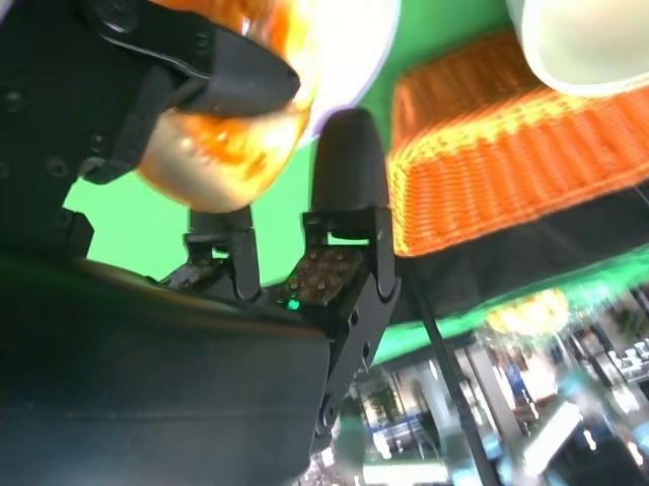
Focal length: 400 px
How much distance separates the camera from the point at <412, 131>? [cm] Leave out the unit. 23.3
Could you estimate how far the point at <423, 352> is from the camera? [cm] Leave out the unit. 106.7
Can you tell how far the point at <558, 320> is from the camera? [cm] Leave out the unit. 87.6
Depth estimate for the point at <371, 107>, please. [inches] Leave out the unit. 11.7
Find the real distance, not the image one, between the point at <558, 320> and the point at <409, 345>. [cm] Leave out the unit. 33.8
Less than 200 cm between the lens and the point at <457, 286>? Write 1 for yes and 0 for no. 1
